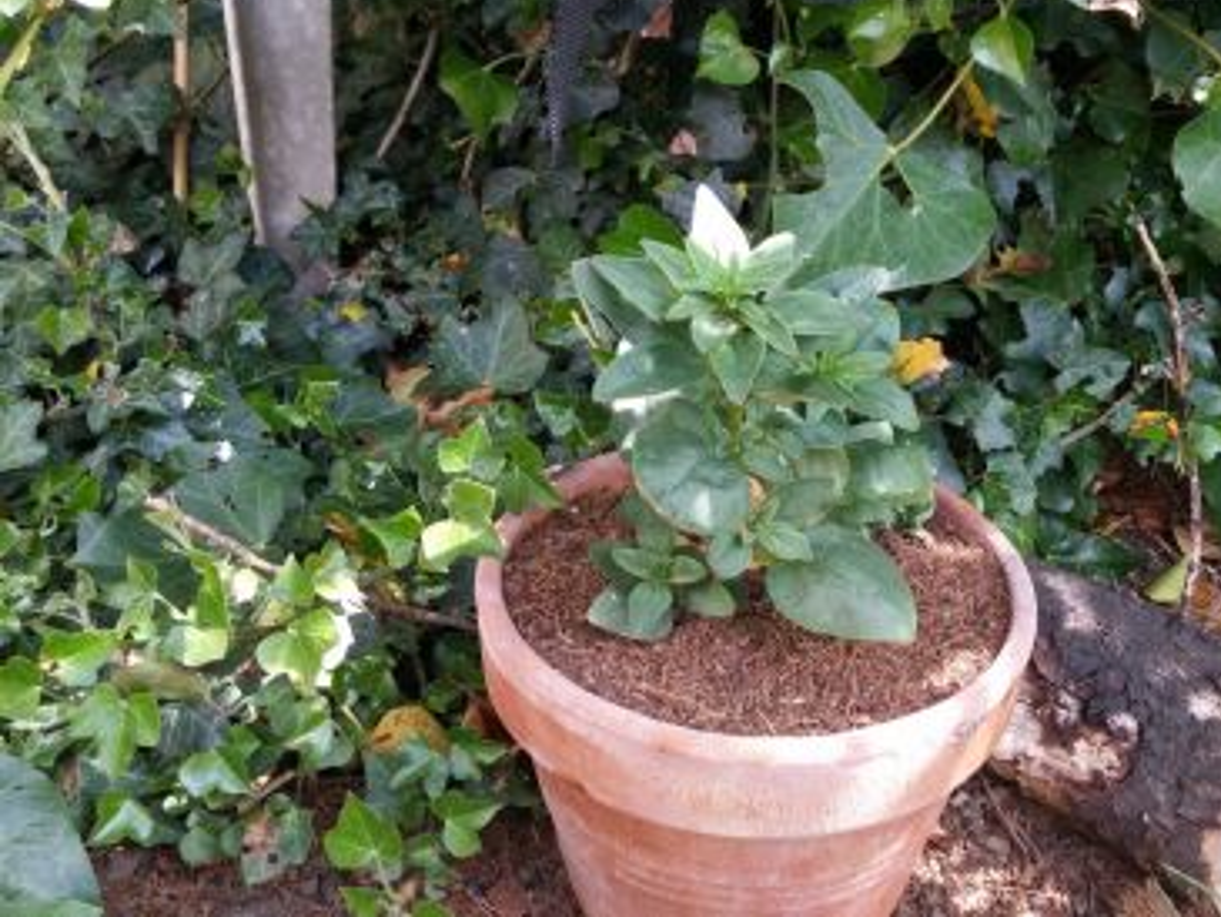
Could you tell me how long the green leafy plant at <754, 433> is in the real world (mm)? 196mm
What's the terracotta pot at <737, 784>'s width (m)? 0.203m
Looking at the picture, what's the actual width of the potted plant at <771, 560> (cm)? 24.6cm
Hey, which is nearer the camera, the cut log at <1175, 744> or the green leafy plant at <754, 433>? the green leafy plant
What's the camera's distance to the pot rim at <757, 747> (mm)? 1056mm
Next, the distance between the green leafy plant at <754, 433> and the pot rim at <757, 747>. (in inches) 5.5in
